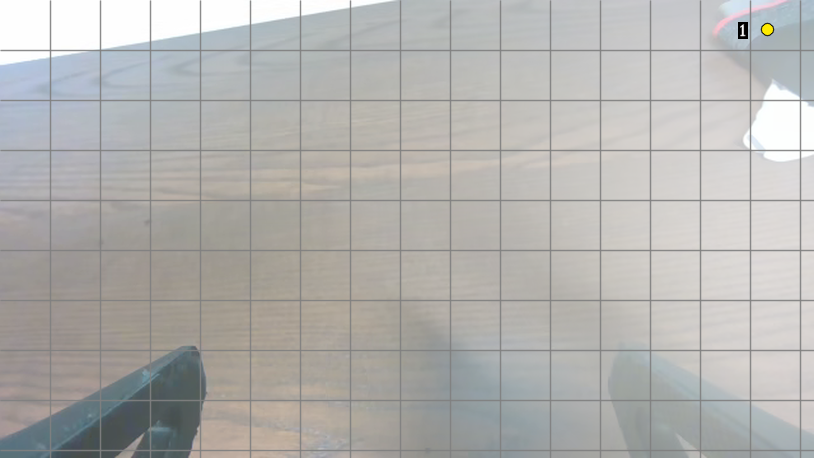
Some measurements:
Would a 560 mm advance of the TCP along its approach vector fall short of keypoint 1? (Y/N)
N

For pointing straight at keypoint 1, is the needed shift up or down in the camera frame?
Move the hand up.

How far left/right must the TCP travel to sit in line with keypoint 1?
Estimate: 279 mm right.

